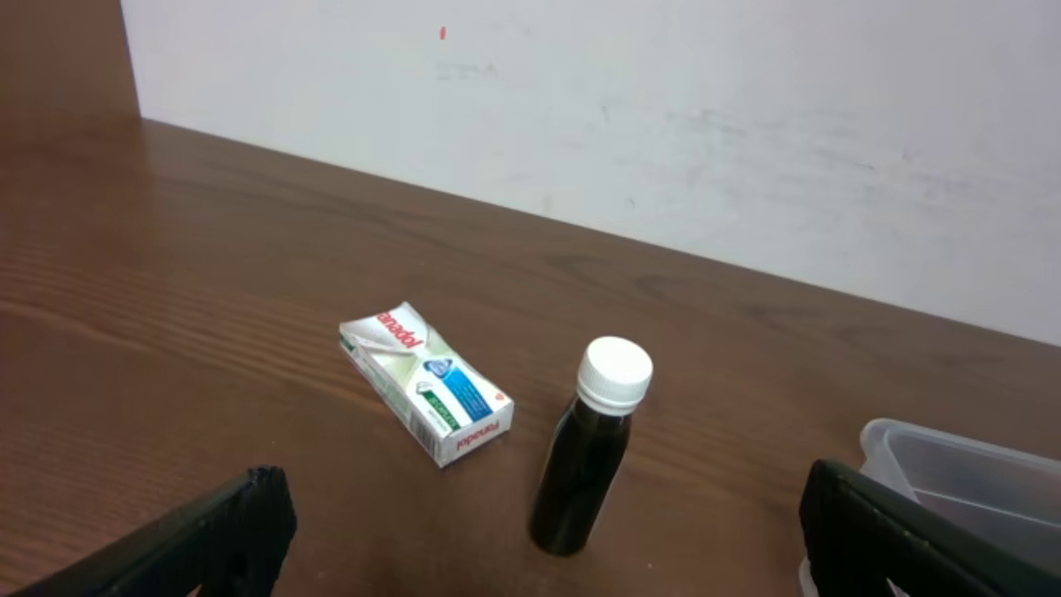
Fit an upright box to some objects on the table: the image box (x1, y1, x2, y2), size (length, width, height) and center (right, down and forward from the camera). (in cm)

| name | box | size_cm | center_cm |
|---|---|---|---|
| black bottle | [529, 337, 653, 556] | [3.0, 3.0, 11.2] | [2.4, 7.5, 24.8] |

